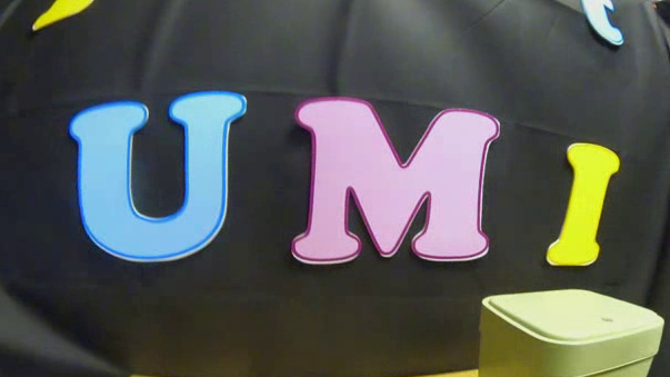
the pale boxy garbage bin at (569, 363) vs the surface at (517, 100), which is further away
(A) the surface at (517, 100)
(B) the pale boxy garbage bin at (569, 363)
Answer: A
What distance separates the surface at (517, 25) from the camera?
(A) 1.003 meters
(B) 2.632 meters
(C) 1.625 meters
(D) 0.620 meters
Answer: D
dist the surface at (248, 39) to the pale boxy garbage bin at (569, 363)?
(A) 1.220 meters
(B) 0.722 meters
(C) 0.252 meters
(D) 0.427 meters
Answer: B
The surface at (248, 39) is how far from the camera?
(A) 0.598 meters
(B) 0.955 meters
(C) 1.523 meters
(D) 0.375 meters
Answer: A
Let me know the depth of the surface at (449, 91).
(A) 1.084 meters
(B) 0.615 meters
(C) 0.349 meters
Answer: B
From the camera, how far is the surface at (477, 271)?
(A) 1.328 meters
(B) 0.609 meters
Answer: B
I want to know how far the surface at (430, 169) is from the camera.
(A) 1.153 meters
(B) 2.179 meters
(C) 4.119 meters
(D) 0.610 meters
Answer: D
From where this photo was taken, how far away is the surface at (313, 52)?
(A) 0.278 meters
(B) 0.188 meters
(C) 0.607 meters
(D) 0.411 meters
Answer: C
